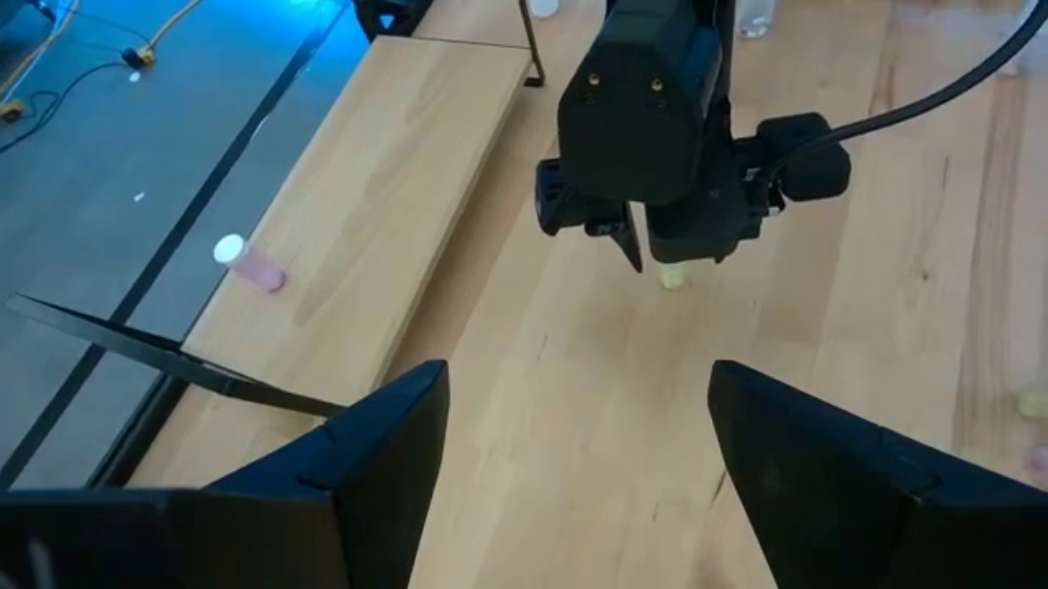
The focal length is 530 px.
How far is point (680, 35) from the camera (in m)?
0.208
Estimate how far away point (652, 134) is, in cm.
21.3
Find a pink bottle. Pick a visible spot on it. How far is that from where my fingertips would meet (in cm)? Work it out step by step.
Where the fingertips would meet: at (577, 392), depth ≈ 11.0 cm
Pink bottle: at (249, 262), depth ≈ 44.9 cm
Ahead = object depth − fingertip depth = 44.9 − 11.0 = 33.9 cm
Right of the fingertips ≈ -24.8 cm
Down from the fingertips ≈ -5.1 cm
Straight-line distance = √(ahead² + right² + down²) = √(33.9² + (-24.8)² + (-5.1)²) = 42.3 cm
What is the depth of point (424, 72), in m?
0.569
